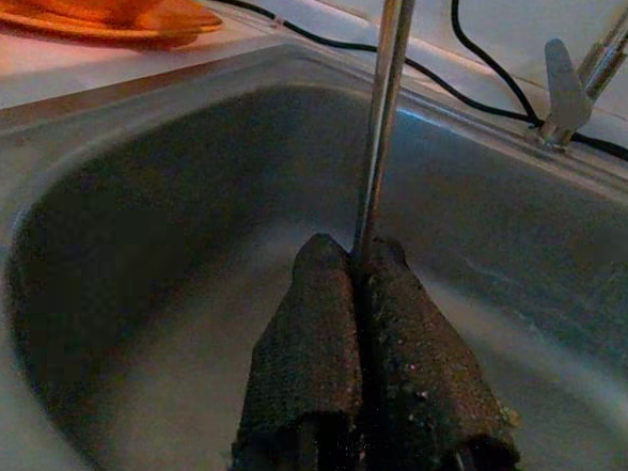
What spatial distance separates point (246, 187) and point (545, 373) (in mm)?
334

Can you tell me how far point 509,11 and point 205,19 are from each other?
281mm

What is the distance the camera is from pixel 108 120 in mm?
208

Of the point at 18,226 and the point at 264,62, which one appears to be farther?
the point at 264,62

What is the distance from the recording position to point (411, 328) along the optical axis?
6.7cm

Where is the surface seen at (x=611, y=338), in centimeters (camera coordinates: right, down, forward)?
(27.7, 9.5, 39.6)

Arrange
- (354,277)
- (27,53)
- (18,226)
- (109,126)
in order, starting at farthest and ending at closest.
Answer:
(27,53) > (109,126) > (18,226) > (354,277)

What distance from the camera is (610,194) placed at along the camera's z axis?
14.01 inches

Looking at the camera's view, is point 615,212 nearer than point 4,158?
No

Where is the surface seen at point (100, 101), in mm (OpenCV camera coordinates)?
(-110, -69, 220)

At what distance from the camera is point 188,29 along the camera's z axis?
30.1 cm

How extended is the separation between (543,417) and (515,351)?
61 millimetres

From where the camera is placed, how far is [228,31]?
399mm

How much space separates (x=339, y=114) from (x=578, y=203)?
0.22 meters

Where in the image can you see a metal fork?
[383, 109]

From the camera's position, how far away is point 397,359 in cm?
6.4

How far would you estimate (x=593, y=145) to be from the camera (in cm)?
41.8

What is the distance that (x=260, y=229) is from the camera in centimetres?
39.0
